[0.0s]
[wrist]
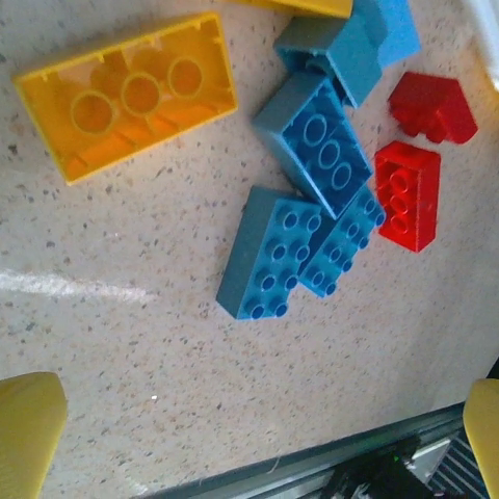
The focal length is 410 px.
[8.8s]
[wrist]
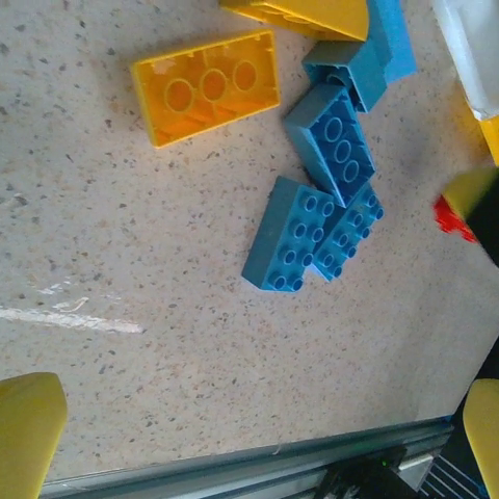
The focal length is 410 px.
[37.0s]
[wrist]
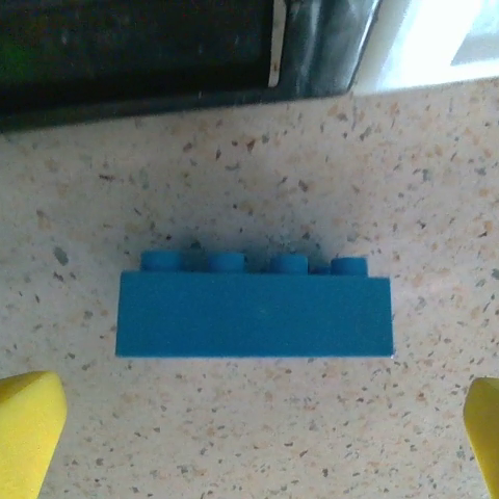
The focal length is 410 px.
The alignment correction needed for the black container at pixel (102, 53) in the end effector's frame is 2.6 centimetres left and 7.1 centimetres up.
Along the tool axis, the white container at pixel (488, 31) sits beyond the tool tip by 1.1 centimetres.
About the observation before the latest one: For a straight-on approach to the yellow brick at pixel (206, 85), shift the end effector 2.4 centimetres left and 5.8 centimetres up.
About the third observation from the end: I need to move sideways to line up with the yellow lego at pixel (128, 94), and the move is 4.2 centimetres left.
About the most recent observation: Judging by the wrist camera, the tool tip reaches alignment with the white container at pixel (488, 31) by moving up.
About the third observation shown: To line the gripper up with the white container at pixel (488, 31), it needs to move 3.8 centimetres right.
